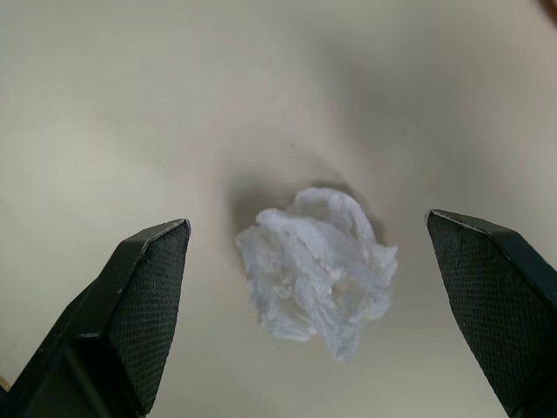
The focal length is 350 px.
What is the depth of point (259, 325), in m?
0.125
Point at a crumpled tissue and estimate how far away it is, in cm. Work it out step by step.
Location: (317, 271)
Edge pixels: (257, 215), (370, 320)
Span in pixels = √((370 − 257)² + (320 − 215)²) = 154 px
Actual span ≈ 5.5 cm
Depth = focal length × actual span ÷ span in pixels = 350 × 5.5 ÷ 154 = 12.5 cm
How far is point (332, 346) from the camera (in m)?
0.117
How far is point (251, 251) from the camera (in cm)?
12.9
